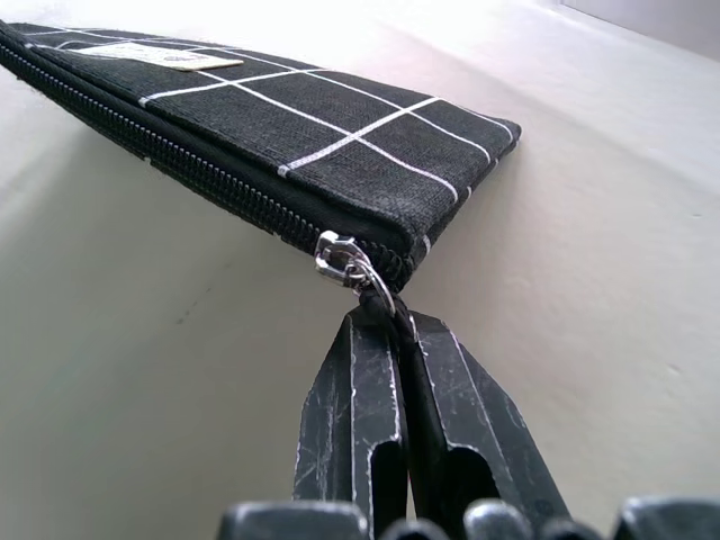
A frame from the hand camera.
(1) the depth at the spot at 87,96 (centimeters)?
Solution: 11.4 centimeters from the camera.
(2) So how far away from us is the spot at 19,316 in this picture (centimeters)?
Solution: Looks like 18.4 centimeters.
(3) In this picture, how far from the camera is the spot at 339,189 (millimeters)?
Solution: About 92 millimeters from the camera.
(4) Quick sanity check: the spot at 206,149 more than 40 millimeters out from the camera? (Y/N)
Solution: Y
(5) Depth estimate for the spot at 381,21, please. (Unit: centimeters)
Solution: Somewhere near 22.1 centimeters.
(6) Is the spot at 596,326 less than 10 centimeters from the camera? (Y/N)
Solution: N
